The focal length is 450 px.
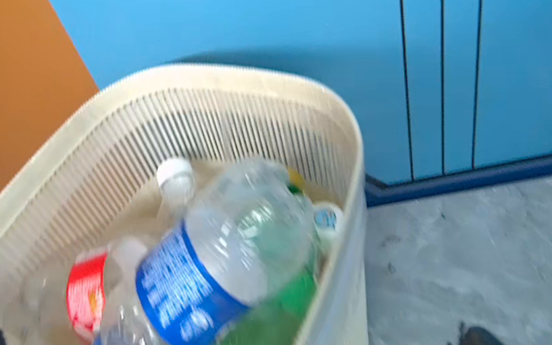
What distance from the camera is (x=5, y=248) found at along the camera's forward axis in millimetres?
327

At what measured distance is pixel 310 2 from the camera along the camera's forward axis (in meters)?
0.418

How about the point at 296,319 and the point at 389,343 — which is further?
the point at 389,343

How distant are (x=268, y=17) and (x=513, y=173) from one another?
37.0cm

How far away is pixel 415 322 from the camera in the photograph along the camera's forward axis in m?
0.521

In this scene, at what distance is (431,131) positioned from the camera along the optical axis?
0.553 meters

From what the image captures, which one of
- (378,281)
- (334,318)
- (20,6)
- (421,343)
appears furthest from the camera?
(378,281)

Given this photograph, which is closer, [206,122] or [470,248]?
[206,122]

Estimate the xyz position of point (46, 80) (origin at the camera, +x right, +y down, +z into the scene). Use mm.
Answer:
(-247, -92, 456)

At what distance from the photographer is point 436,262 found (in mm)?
554

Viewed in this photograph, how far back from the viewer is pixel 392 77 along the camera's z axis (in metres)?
0.492

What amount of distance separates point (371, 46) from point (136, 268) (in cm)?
31.4

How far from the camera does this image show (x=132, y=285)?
0.256 metres

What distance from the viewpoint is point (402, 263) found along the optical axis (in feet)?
1.839

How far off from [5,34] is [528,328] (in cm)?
57.9

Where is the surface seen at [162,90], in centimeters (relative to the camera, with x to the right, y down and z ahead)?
(-10.2, -7.0, 39.0)

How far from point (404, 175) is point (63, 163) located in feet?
1.352
